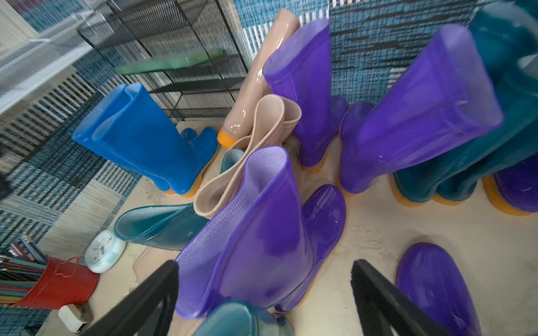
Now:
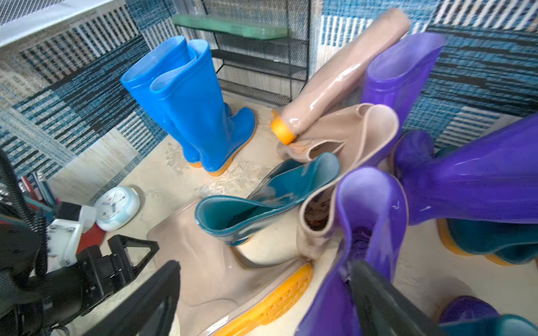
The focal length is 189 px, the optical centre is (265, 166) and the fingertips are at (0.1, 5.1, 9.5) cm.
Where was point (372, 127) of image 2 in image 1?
[262, 116]
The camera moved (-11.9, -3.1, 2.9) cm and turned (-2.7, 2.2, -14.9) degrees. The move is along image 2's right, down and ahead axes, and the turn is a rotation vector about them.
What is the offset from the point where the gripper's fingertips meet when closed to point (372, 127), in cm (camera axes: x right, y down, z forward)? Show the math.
Same point in image 1: (262, 116)
Lens distortion: small
Without the rotation = (262, 116) rotated by (2.7, -2.2, 14.9) degrees = (269, 106)
Parallax in x = 269 − 372 = -103 px
Pixels from centre = 269 − 265 = 4 px
Depth = (focal length × move right − pixels from centre × move ahead) / parallax = (189 × (-11.9) − 4 × 2.9) / (-103) = (-2249.1 − 11.6) / (-103) = -2260.7 / (-103) = 21.9 cm
Right of the camera ≈ 12.4 cm
Down from the camera ≈ -4.2 cm
Offset = (right, down, depth) − fingertips = (12.4, -4.2, 21.9) − (0.1, 5.1, 9.5) = (12.3, -9.3, 12.4) cm
Between the fingers? no
